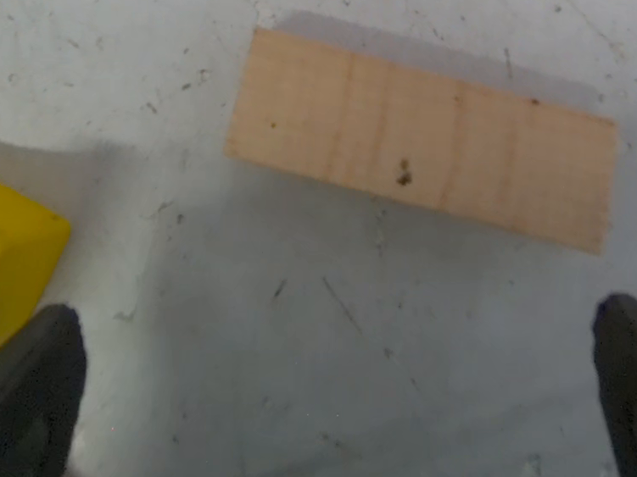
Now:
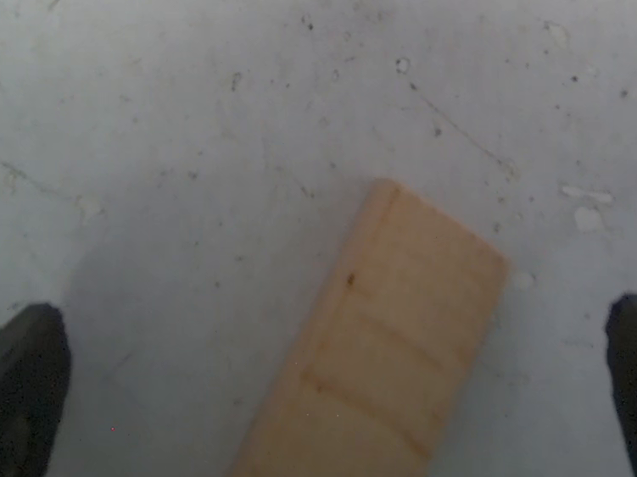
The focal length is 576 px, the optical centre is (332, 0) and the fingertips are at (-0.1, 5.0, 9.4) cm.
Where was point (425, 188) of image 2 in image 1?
[540, 52]
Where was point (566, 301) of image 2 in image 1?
out of view
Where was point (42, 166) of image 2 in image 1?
out of view
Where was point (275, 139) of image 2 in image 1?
out of view
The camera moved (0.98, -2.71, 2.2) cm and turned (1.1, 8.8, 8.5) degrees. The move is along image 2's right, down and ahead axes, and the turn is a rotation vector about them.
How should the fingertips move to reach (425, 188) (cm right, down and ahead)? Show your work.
In image 1: (540, 52)
Lens distortion: small
With the camera's turn undone = (540, 52) rotated by (-1.1, -8.8, -8.5) degrees = (451, 37)
Shift in y = 37 - 188 = -151 px
Pixels from centre = 37 - 0 = 37 px
Depth = (focal length * move down - pixels from centre * move ahead) / shift = (576 * (-2.71) - 37 * 2.2) / (-151) = (-1560.96 - 81.4) / (-151) = -1642.36 / (-151) = 10.9 cm
Right of the camera ~ 1.8 cm
Down from the camera ~ 3.3 cm
From the fingertips = (right, down, depth) - fingertips = (1.8, 3.3, 10.9) - (-0.1, 5.0, 9.4) = (1.9, -1.7, 1.5) cm
Between the fingers? no
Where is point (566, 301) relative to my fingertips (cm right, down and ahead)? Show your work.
In image 1: out of view, so can't triangulate
Estimated depth ~ 11.4 cm
Right of the camera ~ 4.6 cm
Down from the camera ~ 5.6 cm
From the fingertips = (right, down, depth) - fingertips = (4.6, 5.6, 11.4) - (-0.1, 5.0, 9.4) = (4.7, 0.6, 2.0) cm
Between the fingers? maybe
